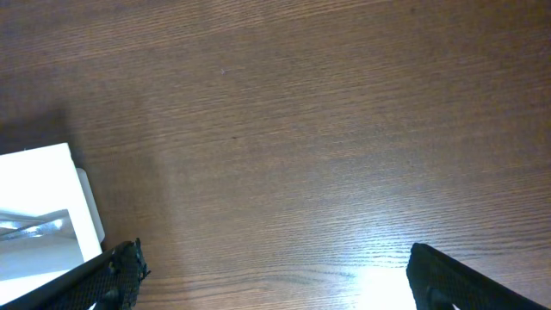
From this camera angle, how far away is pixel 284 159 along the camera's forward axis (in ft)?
0.967

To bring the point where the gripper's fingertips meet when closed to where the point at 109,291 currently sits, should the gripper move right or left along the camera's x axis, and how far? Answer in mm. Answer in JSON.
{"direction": "left", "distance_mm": 46}

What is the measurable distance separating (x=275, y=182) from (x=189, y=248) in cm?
12.2

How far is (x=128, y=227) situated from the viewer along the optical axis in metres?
0.313

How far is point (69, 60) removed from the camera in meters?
0.296

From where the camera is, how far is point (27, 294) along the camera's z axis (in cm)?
6.0

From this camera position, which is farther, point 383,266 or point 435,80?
point 383,266

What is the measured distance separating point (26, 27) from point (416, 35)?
40.5 cm

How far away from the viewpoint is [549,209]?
286 mm

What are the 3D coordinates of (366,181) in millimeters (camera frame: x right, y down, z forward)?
(98, 29, 293)

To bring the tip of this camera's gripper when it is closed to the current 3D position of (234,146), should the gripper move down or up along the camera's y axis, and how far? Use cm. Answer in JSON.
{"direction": "up", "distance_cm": 4.2}

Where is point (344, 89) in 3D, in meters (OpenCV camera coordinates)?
(0.073, -0.066, 0.284)

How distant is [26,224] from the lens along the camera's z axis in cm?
31.4

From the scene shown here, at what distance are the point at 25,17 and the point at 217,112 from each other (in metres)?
0.227

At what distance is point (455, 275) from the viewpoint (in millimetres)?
71

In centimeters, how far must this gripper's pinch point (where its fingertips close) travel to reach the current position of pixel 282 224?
21.2

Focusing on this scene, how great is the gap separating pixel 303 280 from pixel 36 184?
315 mm

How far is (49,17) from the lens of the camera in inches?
11.50

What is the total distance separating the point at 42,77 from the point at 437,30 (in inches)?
16.33

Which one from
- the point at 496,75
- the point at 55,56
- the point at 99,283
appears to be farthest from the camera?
the point at 55,56

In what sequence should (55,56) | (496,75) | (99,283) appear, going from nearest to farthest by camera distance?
(99,283) → (496,75) → (55,56)

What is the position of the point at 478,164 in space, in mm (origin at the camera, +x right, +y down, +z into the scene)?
(211, 11, 285)

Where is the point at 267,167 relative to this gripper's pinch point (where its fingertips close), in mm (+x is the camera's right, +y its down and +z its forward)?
(-6, -20, 202)

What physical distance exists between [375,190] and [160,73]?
10.13 inches

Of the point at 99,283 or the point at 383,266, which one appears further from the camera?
the point at 383,266

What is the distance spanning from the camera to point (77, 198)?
10.11 inches
